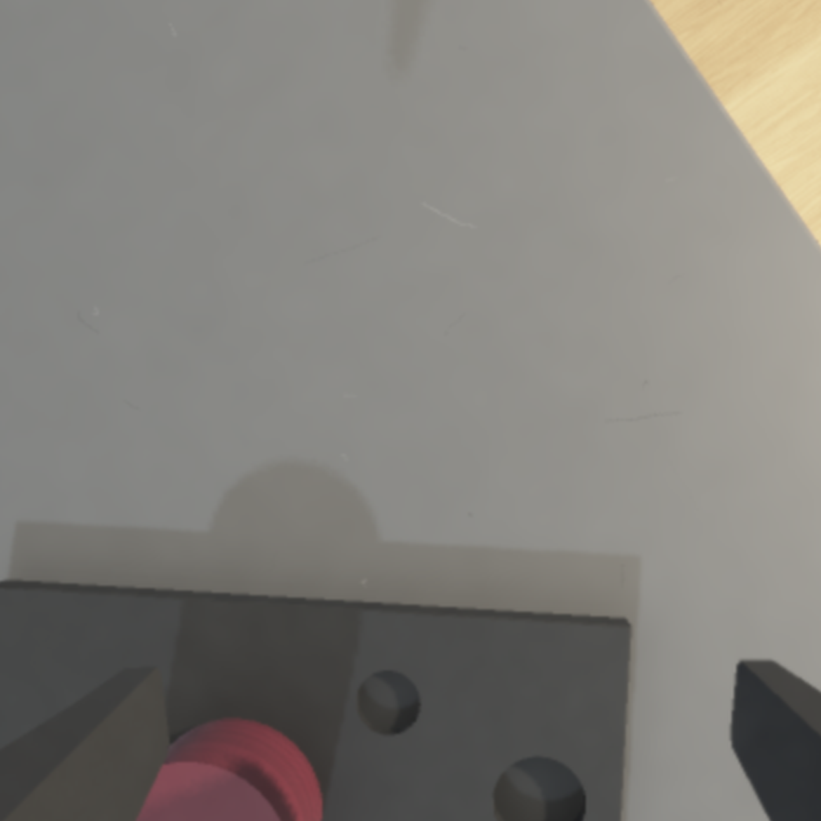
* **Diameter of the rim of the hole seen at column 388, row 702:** 1.5cm
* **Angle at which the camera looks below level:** 82°
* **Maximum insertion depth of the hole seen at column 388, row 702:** 0.3cm
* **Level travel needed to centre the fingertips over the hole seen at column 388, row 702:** 2.7cm
